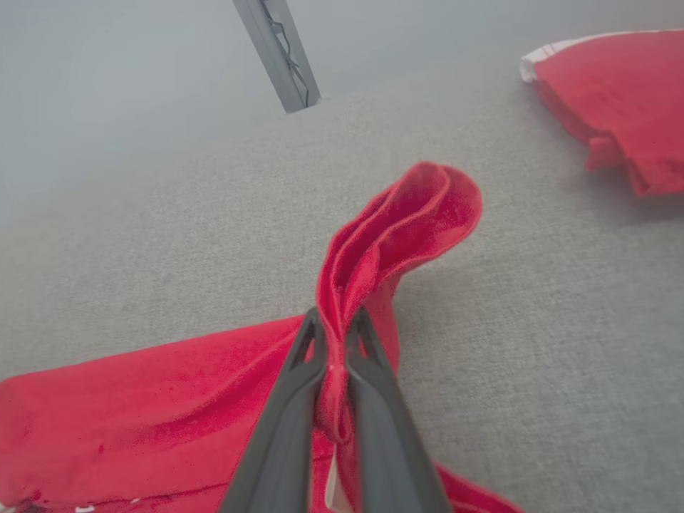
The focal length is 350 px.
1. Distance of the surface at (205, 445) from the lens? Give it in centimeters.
14.8cm
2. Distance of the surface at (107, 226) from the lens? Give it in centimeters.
33.0cm
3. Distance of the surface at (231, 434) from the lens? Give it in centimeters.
14.8cm
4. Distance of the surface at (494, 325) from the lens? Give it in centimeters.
15.7cm
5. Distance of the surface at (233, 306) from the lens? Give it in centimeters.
20.8cm
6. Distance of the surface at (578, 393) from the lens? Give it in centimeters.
13.2cm
